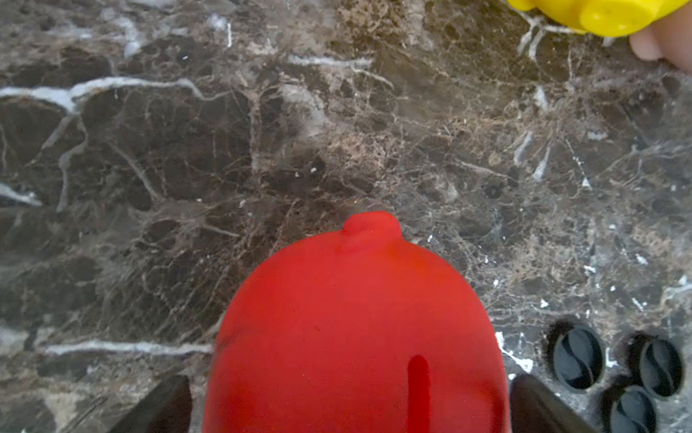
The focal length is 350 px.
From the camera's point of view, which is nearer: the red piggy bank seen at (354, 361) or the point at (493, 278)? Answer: The red piggy bank seen at (354, 361) is closer to the camera.
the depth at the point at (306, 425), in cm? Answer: The depth is 8.6 centimetres.
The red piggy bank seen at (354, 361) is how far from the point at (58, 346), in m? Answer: I get 0.146 metres.
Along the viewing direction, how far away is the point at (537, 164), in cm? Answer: The point at (537, 164) sits about 21.6 centimetres away.
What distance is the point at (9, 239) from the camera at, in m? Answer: Looks like 0.155 metres.
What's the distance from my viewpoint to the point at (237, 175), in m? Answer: 0.177 metres or so.
